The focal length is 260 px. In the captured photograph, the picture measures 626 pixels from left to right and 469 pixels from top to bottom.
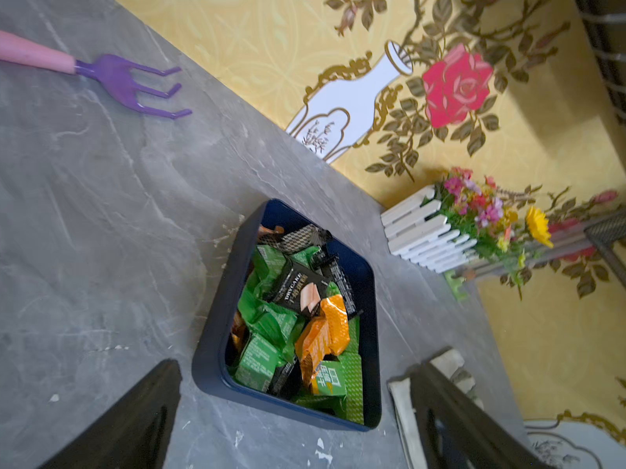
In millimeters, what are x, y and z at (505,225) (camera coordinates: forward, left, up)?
(499, -339, 15)

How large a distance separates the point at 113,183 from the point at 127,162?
0.096 ft

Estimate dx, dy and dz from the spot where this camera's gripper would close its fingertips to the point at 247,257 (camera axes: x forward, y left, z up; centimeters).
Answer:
(14.5, 5.4, 2.8)

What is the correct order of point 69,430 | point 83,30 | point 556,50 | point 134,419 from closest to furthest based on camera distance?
point 134,419 → point 69,430 → point 83,30 → point 556,50

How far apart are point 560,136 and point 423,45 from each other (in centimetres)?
33.0

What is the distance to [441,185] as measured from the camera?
0.522 metres

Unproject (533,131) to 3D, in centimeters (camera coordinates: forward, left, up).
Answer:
(51.9, -40.5, 18.0)

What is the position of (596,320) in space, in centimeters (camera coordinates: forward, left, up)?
(66.1, -64.0, -18.3)

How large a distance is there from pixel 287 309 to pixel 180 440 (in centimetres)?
13.0

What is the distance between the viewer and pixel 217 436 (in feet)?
0.713

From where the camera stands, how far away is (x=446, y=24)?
0.387 meters

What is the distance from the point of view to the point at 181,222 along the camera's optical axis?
0.889ft

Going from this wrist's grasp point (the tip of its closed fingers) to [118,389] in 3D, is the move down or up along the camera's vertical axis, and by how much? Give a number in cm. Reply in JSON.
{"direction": "down", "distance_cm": 6.0}

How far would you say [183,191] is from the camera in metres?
0.287

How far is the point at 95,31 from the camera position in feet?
0.954

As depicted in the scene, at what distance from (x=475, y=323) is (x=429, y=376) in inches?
28.16

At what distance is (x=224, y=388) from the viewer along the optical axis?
0.640 feet

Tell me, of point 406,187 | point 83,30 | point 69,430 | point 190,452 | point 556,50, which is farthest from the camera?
point 406,187

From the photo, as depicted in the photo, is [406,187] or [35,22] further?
[406,187]

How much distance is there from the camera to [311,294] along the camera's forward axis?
11.02 inches

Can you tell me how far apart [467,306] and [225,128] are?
681 mm

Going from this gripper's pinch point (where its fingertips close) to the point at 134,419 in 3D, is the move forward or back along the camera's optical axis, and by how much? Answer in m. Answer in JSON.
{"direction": "back", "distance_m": 0.026}

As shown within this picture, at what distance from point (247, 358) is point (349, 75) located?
426 millimetres

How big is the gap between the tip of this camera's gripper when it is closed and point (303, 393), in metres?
0.202

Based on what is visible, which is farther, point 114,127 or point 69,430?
point 114,127

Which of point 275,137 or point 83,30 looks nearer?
point 83,30

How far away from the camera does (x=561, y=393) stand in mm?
654
